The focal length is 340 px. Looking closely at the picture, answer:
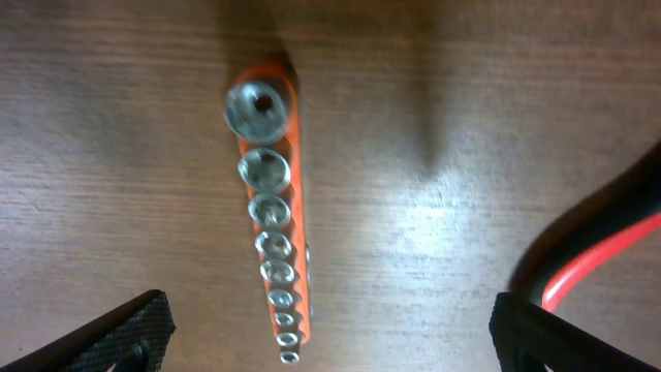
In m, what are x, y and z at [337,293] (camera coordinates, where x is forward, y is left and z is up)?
(0.148, -0.004, -0.048)

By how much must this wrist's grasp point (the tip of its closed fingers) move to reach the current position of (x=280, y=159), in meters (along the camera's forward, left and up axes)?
(-0.005, 0.012, 0.042)

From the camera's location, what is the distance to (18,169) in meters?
0.118

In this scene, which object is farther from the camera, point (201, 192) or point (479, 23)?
point (201, 192)

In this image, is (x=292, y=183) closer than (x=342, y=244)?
Yes

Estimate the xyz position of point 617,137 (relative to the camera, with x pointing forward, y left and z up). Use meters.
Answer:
(0.107, -0.094, 0.015)

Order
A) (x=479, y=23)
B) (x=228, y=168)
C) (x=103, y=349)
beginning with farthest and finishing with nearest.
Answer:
(x=228, y=168) → (x=479, y=23) → (x=103, y=349)

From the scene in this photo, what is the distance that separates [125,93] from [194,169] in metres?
0.031

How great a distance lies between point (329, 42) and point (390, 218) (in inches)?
2.58

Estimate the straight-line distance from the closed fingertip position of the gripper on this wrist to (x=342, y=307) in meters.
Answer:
0.062

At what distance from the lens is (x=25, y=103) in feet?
0.345

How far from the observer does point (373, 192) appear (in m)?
0.120

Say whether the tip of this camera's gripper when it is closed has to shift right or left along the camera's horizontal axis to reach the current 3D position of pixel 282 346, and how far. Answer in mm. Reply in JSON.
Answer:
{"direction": "left", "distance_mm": 19}

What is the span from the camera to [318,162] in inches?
4.49

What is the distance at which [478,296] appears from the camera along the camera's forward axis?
0.147 metres

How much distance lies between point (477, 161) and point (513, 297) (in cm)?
4.6

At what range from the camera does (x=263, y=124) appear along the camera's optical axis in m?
0.085

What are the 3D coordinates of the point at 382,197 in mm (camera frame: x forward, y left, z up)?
(121, -20, -5)

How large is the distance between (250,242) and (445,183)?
7.8 centimetres

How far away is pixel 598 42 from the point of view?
0.305 ft

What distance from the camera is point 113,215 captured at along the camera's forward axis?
12.8 centimetres

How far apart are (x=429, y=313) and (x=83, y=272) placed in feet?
0.508

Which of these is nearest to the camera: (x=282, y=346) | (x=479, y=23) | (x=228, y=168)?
(x=479, y=23)

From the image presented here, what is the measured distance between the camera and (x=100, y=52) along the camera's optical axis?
97mm

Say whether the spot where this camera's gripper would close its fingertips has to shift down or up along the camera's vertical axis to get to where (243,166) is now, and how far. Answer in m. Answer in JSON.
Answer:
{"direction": "up", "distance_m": 0.040}

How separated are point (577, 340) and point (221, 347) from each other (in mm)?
157

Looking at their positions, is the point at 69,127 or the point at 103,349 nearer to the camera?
the point at 103,349
